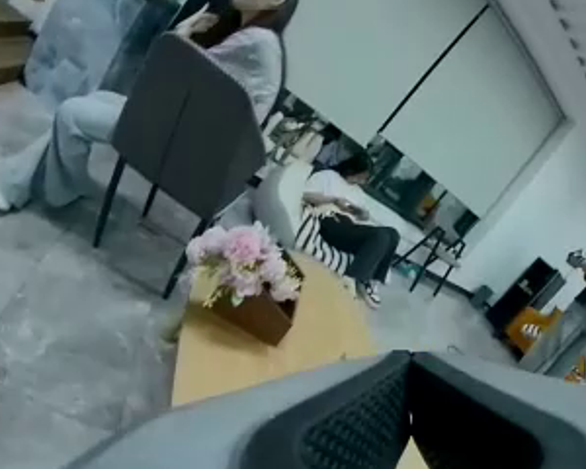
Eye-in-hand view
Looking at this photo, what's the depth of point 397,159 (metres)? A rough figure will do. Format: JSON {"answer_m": 2.56}
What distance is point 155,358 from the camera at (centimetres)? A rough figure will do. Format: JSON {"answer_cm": 93}
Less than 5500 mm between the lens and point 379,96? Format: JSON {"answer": true}
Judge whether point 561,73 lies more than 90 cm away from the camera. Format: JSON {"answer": true}
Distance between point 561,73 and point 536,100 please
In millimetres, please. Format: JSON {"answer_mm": 425}
